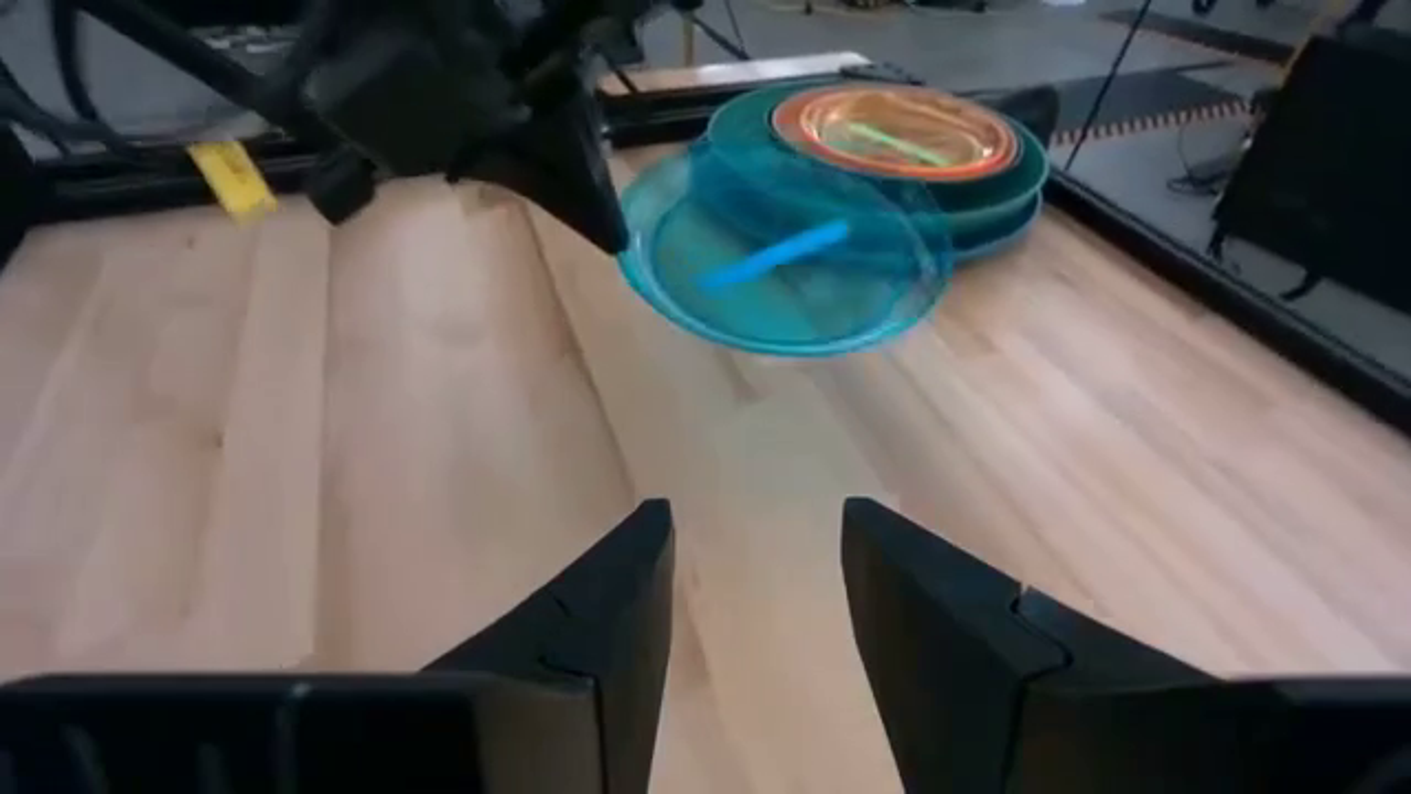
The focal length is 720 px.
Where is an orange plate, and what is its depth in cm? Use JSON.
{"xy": [894, 131], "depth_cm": 54.5}
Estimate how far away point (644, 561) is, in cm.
8.0
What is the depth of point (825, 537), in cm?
31.5
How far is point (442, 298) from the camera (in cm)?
44.2
